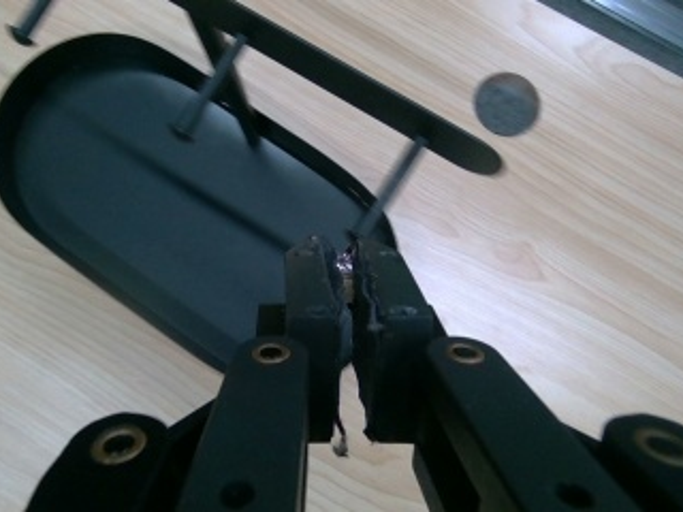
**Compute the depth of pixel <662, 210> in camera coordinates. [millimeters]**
Looks like 350 millimeters.

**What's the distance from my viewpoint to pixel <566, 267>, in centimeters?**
It's 33.9 centimeters away.

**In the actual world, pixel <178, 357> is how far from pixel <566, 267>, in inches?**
About 10.9 inches.

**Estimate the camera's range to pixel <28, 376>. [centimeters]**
Roughly 29.9 centimeters from the viewpoint.

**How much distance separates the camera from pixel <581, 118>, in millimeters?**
Depth: 353 millimeters.

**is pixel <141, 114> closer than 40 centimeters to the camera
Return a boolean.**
True

